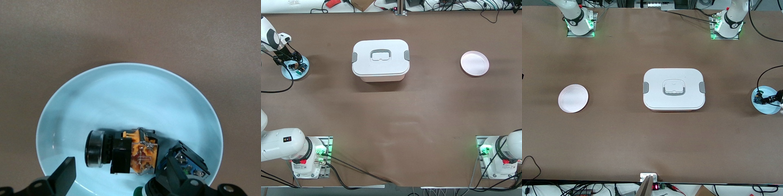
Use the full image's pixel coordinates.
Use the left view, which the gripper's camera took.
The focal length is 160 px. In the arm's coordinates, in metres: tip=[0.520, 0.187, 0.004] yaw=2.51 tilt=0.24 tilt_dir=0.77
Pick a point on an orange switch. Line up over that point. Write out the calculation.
Orange switch: pixel (122, 152)
Where the gripper would land: (121, 159)
Gap right in the picture ≈ 0.003 m
Gap up in the picture ≈ 0.021 m
Picture right, in the arm's axes = (cos(yaw), sin(yaw)) = (cos(2.51), sin(2.51)) = (-0.807, 0.590)
Picture up, in the arm's axes = (-sin(yaw), cos(yaw)) = (-0.590, -0.807)
Move = gap right * picture right + gap up * picture up = 0.003 * (-0.807, 0.590) + 0.021 * (-0.590, -0.807) = (-0.015, -0.015) m
Goal = tip + move = (0.520, 0.187) + (-0.015, -0.015) = (0.505, 0.172) m
Length of the move = sqrt((-0.015)^2 + (-0.015)^2) = 0.021 m
Lined up already (within 0.02 m)? 0.021 >= 0.02, so no
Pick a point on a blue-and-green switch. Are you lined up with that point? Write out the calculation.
Blue-and-green switch: pixel (188, 162)
Where the gripper would land: (121, 159)
Gap right in the picture ≈ 0.066 m
Gap up in the picture ≈ 0.004 m
Picture right, in the arm's axes = (cos(yaw), sin(yaw)) = (cos(2.51), sin(2.51)) = (-0.807, 0.590)
Picture up, in the arm's axes = (-sin(yaw), cos(yaw)) = (-0.590, -0.807)
Move = gap right * picture right + gap up * picture up = 0.066 * (-0.807, 0.590) + 0.004 * (-0.590, -0.807) = (-0.056, 0.036) m
Goal = tip + move = (0.520, 0.187) + (-0.056, 0.036) = (0.464, 0.223) m
Length of the move = sqrt((-0.056)^2 + 0.036^2) = 0.067 m
Lined up (within 0.02 m)? 0.067 >= 0.02, so no
